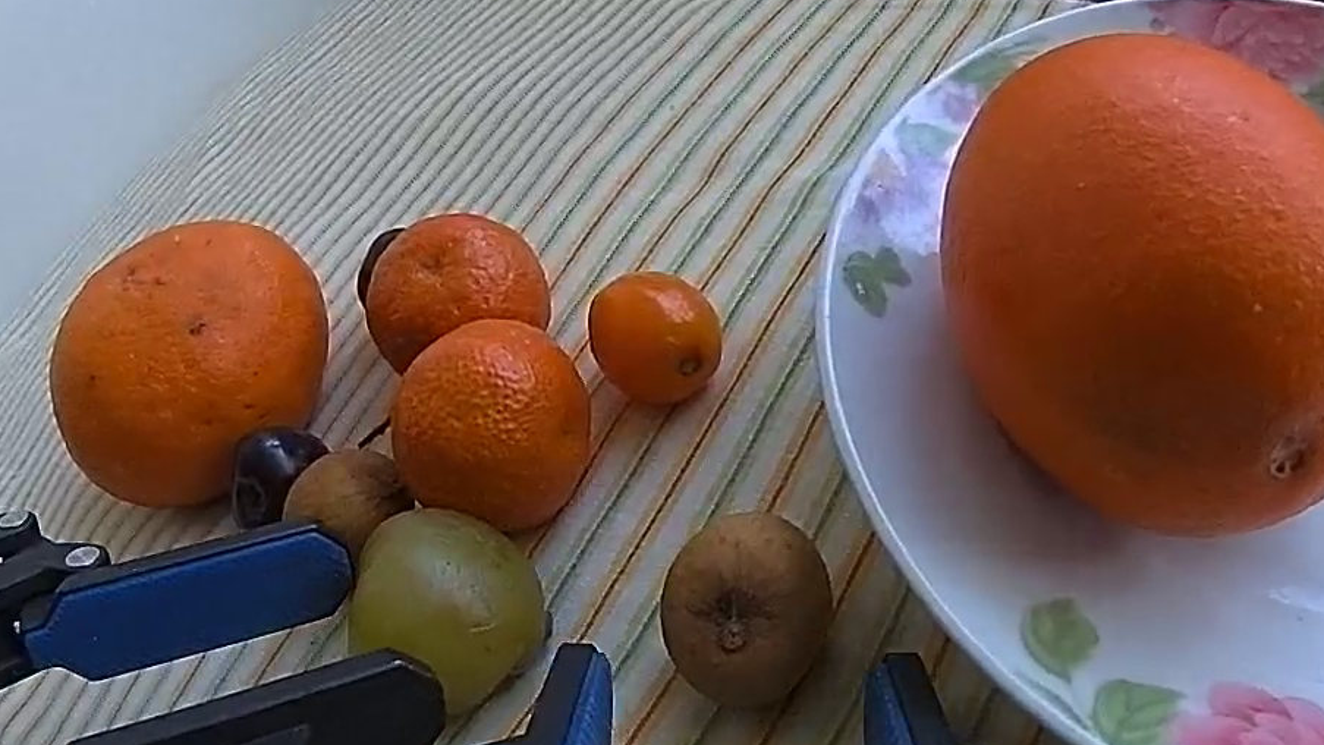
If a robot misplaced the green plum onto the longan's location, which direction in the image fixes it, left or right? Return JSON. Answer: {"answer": "left"}
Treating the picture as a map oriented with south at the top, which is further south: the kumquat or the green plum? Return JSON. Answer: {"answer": "the kumquat"}
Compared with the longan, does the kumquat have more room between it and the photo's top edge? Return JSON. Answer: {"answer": "no"}
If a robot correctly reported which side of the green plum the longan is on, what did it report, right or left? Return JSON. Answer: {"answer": "right"}
